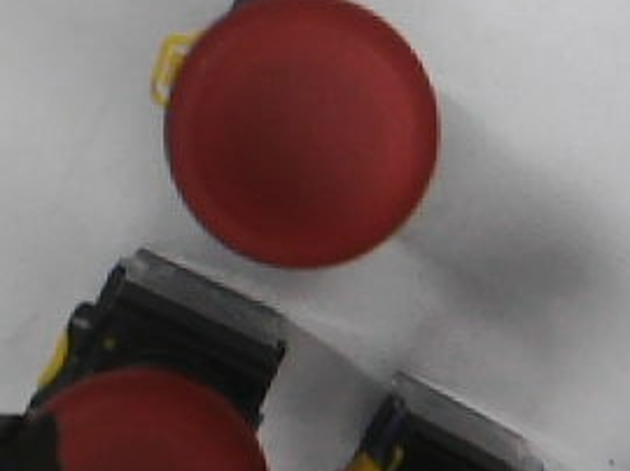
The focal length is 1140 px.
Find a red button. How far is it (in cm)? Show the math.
Position in the image: (304, 127)
Endpoints: (166, 130), (437, 130)
Size in the image = 437 - 166 = 271 px
Physical size: about 3.8 cm
Depth = focal length * physical size / size in the image = 1140 * 3.8 / 271 = 16.0 cm
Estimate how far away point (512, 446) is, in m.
0.241
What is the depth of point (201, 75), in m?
0.158
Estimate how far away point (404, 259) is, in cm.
24.3
